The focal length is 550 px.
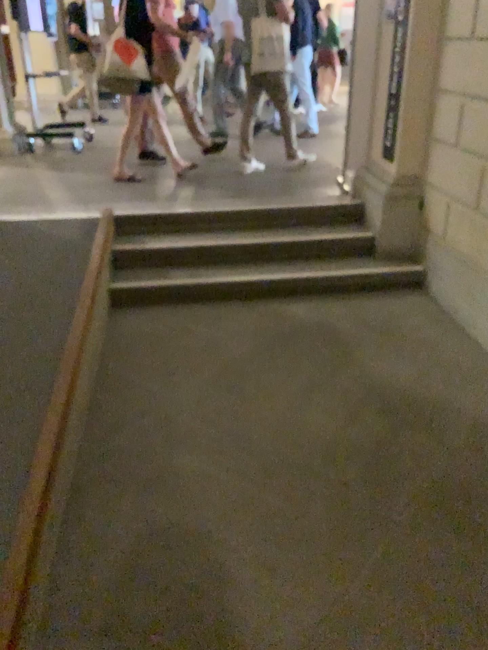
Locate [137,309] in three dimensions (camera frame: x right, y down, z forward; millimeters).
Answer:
(-657, -51, 3430)

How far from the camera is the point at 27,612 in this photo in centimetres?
153

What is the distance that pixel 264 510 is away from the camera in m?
1.97

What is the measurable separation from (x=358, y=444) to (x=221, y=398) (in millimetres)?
672

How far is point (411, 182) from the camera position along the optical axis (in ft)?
12.0

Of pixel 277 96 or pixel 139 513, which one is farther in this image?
pixel 277 96

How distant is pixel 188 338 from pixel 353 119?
2119 millimetres

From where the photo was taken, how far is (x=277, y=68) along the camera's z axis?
4.58 metres

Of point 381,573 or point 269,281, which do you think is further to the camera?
point 269,281

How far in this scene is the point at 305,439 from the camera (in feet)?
7.60

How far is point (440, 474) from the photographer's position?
2117mm

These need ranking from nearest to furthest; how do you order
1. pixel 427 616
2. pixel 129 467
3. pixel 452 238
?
pixel 427 616
pixel 129 467
pixel 452 238

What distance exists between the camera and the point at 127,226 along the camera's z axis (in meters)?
3.86

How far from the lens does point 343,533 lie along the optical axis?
73.8 inches

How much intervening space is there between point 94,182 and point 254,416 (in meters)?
3.02

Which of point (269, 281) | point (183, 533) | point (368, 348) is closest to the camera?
point (183, 533)

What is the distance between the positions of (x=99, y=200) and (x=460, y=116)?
2608 millimetres

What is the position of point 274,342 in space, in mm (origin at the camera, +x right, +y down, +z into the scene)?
(175, 138, 3062)

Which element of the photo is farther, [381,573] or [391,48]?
[391,48]

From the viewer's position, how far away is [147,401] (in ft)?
8.44

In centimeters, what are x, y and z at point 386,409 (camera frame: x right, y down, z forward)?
(65, 41, 250)

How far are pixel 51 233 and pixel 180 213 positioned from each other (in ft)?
2.95

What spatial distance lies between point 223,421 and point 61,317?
967mm
